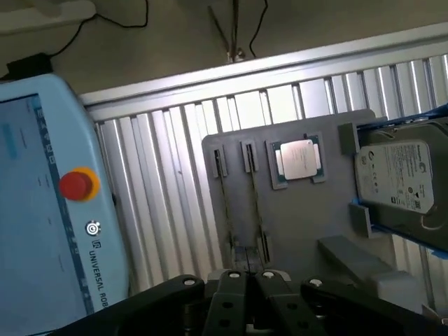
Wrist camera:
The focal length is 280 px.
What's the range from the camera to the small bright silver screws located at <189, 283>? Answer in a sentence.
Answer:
It's roughly 101 millimetres from the lens.
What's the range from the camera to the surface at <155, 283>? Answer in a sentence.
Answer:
It's roughly 340 millimetres from the lens.
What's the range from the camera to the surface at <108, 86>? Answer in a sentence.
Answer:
It's roughly 1168 millimetres from the lens.
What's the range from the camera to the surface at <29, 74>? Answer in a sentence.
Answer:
It's roughly 1168 millimetres from the lens.
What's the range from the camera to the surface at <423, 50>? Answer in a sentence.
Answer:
It's roughly 328 millimetres from the lens.
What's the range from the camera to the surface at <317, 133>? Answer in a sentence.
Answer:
It's roughly 314 millimetres from the lens.
